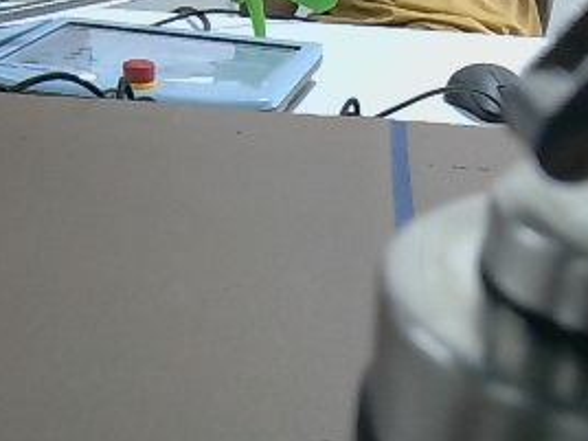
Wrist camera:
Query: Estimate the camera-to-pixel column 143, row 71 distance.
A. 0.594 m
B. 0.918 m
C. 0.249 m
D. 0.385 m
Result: B
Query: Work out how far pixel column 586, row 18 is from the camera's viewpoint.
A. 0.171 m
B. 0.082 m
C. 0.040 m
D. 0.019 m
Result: B
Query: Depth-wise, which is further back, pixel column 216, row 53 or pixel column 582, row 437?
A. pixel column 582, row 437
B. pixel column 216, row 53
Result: B
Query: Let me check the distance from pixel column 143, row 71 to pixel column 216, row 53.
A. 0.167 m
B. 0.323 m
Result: A
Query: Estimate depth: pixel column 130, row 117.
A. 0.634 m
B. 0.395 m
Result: A
